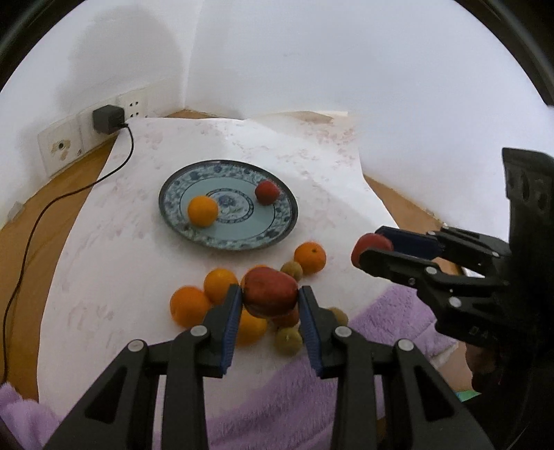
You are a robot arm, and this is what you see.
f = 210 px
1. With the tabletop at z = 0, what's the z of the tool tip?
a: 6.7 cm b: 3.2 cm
a
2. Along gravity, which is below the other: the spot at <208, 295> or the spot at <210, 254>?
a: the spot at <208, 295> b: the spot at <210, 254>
b
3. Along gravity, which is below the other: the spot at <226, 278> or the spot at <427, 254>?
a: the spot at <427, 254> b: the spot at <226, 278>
b
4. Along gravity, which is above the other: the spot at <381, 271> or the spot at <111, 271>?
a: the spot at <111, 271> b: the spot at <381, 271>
b
